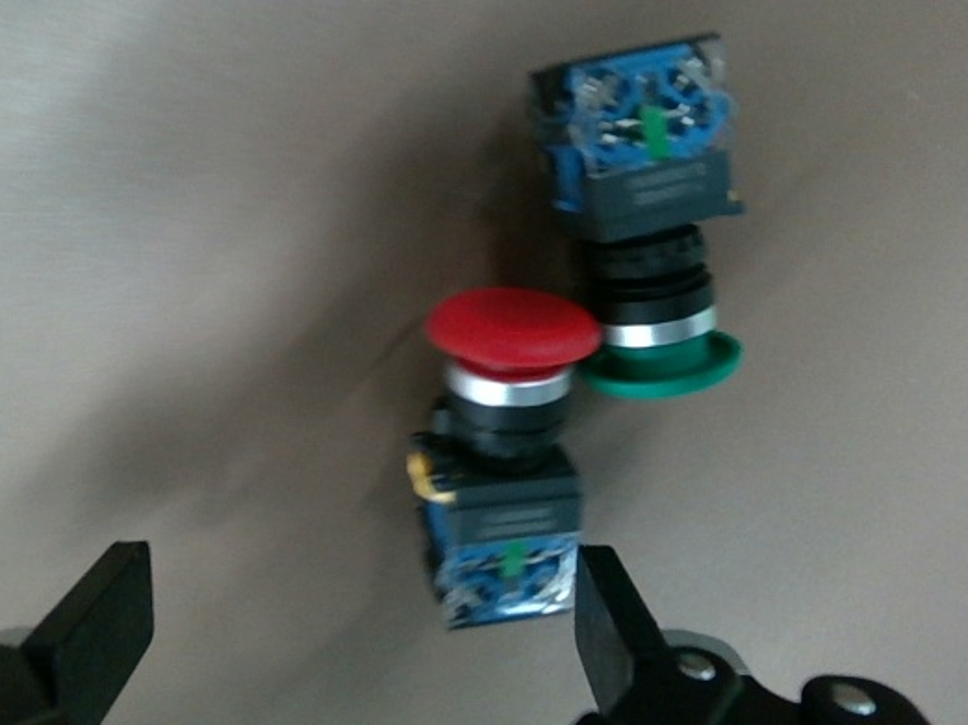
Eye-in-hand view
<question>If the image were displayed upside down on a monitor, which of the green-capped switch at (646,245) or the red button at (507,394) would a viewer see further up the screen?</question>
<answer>the red button</answer>
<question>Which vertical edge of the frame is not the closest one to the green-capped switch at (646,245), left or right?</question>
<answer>left</answer>
